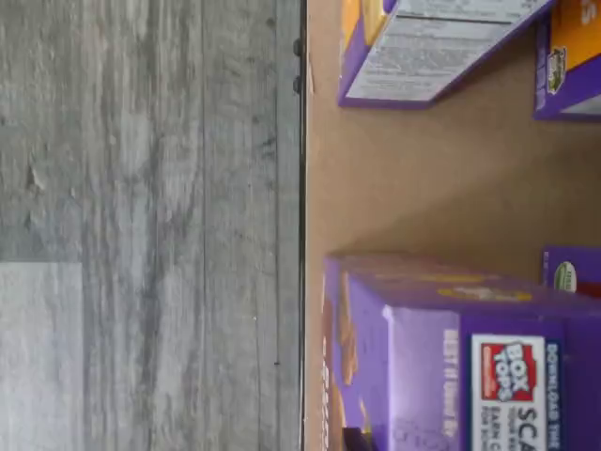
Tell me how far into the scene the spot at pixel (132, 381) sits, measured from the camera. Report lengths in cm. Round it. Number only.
36
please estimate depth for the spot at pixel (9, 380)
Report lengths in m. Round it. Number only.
0.36
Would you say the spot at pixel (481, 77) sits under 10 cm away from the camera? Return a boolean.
False
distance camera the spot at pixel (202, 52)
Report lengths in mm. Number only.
365
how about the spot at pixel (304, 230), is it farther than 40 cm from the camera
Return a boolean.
False
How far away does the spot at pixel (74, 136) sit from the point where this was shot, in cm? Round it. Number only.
36
